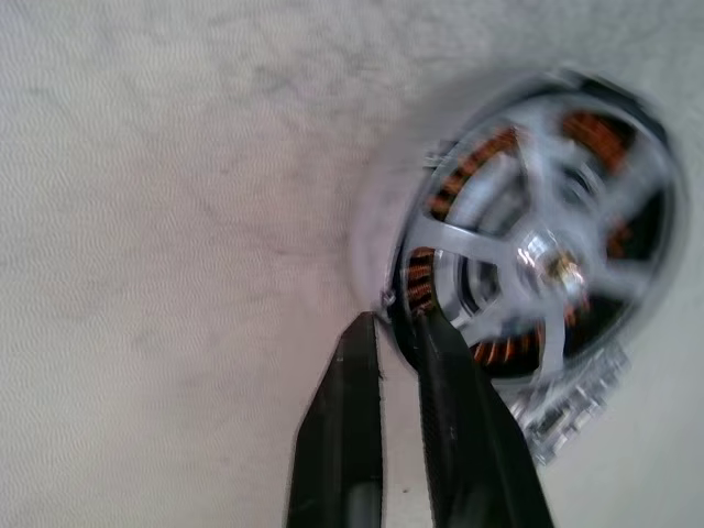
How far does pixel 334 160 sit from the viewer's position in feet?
0.373

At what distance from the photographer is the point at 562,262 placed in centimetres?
10.6

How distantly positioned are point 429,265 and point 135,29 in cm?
8.2

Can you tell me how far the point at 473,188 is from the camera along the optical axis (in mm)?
98

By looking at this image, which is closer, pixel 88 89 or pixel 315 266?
pixel 88 89

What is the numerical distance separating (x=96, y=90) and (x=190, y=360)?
6.9 centimetres

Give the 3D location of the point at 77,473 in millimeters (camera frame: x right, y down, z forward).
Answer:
(-74, 57, 117)

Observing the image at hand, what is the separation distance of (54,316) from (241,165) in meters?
0.057

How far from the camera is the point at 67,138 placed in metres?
0.091

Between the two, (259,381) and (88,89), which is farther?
(259,381)

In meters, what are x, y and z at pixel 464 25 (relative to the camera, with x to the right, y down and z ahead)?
(0.032, -0.064, 0.116)

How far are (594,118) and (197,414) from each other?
0.416ft

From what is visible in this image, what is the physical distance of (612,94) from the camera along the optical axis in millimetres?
101

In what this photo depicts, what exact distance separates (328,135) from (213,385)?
0.075 metres

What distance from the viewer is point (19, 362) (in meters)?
0.104

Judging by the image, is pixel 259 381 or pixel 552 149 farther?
pixel 259 381

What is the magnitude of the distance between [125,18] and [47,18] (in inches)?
0.55

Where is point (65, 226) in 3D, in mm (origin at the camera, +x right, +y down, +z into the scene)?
(-63, -9, 97)

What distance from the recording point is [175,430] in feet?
0.400

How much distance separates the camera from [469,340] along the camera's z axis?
107 mm

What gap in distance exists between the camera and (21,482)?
0.374 feet
